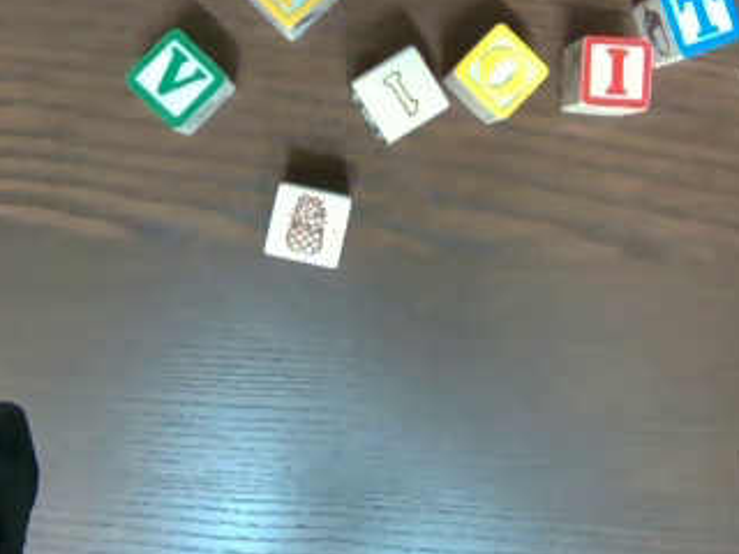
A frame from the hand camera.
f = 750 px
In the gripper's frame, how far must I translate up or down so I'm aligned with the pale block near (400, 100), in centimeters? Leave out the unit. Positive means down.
3
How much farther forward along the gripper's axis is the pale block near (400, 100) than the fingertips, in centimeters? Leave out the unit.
22
